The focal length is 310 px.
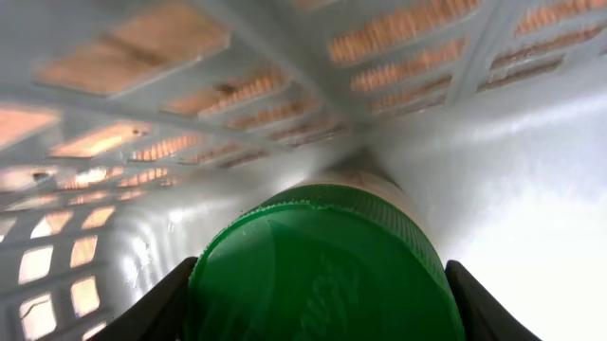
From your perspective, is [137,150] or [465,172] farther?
[465,172]

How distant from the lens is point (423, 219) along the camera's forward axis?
0.137 meters

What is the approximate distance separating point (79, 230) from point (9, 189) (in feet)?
0.250

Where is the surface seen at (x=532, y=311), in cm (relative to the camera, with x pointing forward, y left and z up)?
(12.7, -9.5, -5.9)

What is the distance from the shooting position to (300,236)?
7.1 cm

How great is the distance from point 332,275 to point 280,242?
1.4cm

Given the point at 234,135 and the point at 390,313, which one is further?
the point at 234,135

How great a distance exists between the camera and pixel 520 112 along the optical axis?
118 millimetres

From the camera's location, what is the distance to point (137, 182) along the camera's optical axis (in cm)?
13.6

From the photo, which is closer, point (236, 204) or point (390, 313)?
point (390, 313)

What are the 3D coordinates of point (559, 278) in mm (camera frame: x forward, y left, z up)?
(123, -102, -43)

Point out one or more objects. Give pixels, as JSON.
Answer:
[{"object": "grey slatted basket", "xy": [143, 57]}]

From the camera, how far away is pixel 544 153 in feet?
0.393

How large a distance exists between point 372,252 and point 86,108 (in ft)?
0.205

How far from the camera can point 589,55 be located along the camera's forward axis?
0.317ft

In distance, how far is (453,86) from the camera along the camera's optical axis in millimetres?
100

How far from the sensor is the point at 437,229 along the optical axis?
0.445ft

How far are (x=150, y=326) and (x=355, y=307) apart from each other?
0.043 meters
